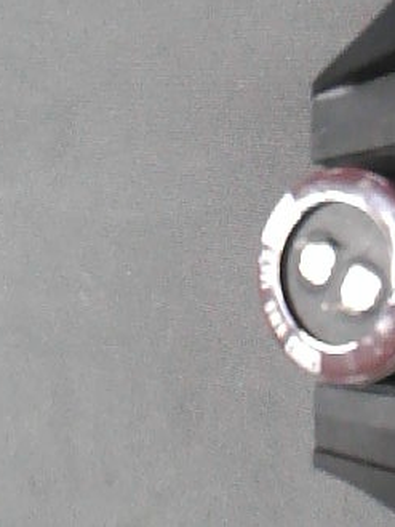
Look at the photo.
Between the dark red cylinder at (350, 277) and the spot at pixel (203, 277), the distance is 0.449m.
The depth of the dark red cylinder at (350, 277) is 0.104m.
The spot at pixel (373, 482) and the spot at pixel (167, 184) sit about 0.485m from each other.
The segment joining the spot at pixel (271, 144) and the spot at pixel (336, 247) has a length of 0.419m.
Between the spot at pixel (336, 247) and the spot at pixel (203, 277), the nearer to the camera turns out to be the spot at pixel (336, 247).
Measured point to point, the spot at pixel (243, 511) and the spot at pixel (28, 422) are 0.230m apart.
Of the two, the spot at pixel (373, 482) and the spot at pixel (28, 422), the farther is the spot at pixel (28, 422).
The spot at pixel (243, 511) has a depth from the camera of 0.527m.
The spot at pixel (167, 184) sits 0.575m from the camera.
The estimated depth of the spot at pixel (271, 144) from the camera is 0.517m.
